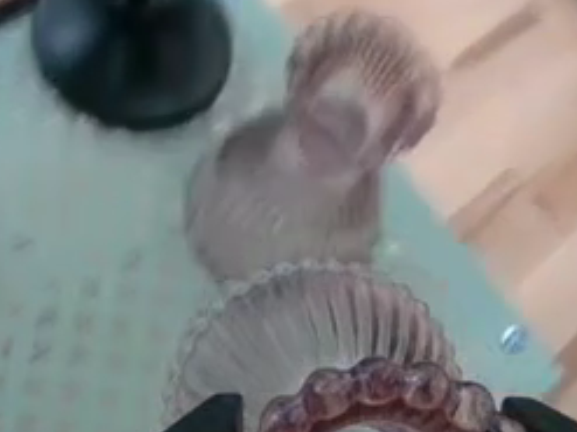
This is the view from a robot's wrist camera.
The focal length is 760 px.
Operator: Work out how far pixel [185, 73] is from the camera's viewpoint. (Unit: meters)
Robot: 0.266m
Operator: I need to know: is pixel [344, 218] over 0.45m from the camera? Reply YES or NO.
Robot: NO
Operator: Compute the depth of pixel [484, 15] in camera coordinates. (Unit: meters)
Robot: 0.509m
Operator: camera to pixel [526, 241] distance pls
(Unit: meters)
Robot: 0.454m
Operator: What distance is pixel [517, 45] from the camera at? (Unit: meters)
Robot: 0.507m
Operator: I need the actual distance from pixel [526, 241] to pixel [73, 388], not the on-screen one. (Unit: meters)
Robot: 0.309m
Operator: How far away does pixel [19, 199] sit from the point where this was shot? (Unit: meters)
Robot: 0.250m
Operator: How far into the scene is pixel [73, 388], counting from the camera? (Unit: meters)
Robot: 0.232m
